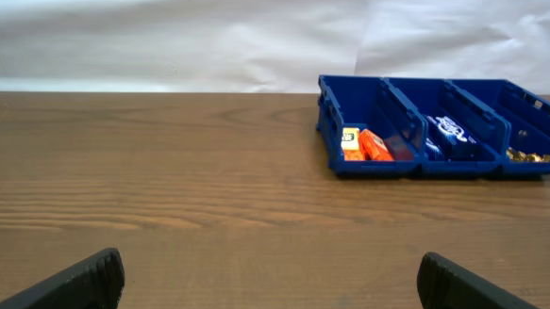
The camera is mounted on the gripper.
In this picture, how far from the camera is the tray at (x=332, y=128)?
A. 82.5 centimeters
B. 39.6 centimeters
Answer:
B
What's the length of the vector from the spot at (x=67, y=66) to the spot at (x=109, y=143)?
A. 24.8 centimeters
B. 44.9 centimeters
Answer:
A
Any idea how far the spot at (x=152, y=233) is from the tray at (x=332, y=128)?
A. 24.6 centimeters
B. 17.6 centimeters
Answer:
A
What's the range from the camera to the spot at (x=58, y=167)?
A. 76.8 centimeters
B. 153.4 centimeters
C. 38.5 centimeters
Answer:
C
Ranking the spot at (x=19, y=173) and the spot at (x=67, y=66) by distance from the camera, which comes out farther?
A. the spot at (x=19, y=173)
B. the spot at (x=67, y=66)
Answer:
B
